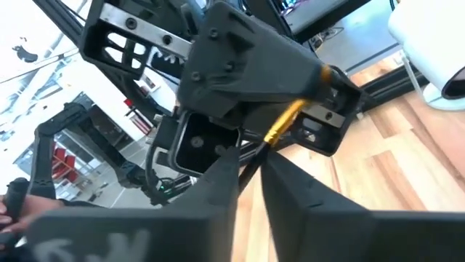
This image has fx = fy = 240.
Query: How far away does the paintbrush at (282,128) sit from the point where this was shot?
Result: 9.8 cm.
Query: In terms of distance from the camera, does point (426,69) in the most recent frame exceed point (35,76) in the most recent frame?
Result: No.
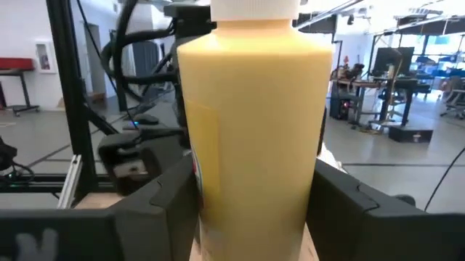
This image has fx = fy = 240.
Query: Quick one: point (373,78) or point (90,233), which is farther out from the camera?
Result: Point (373,78).
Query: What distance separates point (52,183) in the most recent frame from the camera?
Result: 61.5 cm.
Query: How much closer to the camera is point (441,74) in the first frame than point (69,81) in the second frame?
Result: 21.9 cm.
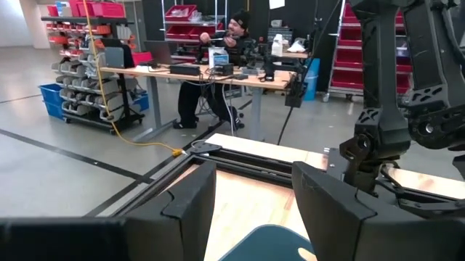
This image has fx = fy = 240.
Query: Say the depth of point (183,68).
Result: 203.6 cm.
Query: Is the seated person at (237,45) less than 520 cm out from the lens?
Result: Yes.
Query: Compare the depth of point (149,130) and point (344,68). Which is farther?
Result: Point (344,68).
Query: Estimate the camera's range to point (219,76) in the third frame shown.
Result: 193.8 cm.
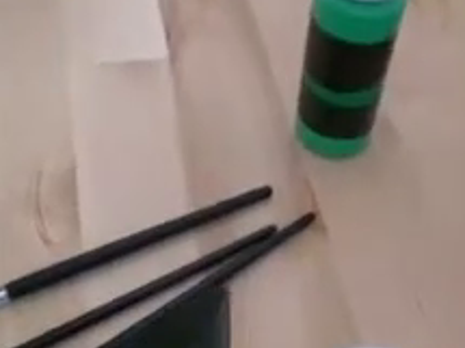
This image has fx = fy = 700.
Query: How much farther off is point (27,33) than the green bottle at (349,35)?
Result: 9.3 cm.
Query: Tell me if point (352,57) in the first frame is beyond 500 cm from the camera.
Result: No.
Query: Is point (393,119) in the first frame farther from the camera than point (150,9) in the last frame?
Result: Yes.
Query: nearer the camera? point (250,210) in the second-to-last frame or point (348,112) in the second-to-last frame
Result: Point (250,210) in the second-to-last frame.
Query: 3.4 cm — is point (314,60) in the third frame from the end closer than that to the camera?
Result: No.
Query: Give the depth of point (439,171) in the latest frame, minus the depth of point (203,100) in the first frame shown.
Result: 16.2 cm.
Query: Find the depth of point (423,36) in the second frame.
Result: 469.6 cm.
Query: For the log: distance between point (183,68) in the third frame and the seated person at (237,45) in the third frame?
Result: 53.6 cm.
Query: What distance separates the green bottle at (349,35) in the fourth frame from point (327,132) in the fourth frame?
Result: 5.0 cm.
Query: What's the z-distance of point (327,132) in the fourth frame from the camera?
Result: 28.9 cm.
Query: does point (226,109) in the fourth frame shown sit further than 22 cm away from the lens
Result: Yes.
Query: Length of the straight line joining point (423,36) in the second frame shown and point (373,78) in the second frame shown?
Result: 190.3 cm.
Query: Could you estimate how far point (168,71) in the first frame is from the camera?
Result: 15.0 cm.
